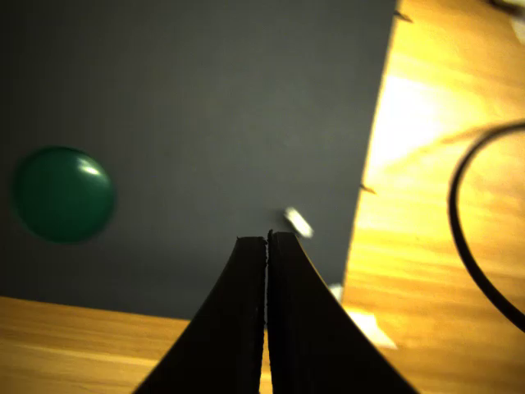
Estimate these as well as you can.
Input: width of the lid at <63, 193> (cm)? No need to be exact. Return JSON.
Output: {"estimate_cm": 6}
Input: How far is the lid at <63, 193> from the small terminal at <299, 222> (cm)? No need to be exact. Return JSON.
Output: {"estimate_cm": 17}
